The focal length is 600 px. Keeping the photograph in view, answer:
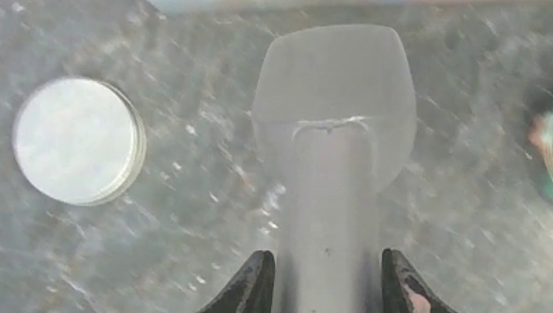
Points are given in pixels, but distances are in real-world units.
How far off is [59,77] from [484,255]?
30.9cm

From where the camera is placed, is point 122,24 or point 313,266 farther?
point 122,24

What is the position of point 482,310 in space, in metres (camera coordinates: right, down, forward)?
(0.136, 0.101, 0.379)

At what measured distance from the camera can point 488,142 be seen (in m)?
0.384

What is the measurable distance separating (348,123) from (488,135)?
0.877 ft

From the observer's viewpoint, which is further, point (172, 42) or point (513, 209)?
point (172, 42)

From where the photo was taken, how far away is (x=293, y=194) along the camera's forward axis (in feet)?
0.454

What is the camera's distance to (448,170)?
0.387 metres

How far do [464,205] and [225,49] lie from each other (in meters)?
0.189

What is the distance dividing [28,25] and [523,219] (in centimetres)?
35.6

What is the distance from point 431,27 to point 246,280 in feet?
1.028

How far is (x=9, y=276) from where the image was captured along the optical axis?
0.423 meters

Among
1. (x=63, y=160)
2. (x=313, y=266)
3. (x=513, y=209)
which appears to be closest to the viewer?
(x=313, y=266)

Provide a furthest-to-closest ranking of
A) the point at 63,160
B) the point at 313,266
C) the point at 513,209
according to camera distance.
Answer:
the point at 63,160
the point at 513,209
the point at 313,266

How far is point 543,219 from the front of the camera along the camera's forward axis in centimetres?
37.7

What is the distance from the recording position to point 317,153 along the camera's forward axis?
0.466ft

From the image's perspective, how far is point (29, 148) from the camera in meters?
0.414

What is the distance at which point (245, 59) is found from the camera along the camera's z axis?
0.409 m

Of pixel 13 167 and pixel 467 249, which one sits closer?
pixel 467 249

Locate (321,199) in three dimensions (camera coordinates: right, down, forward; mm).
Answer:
(11, 10, 136)

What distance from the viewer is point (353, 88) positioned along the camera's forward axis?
0.152 m

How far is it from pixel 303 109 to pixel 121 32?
0.987ft

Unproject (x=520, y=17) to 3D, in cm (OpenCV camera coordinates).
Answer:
(16.1, -9.1, 38.6)
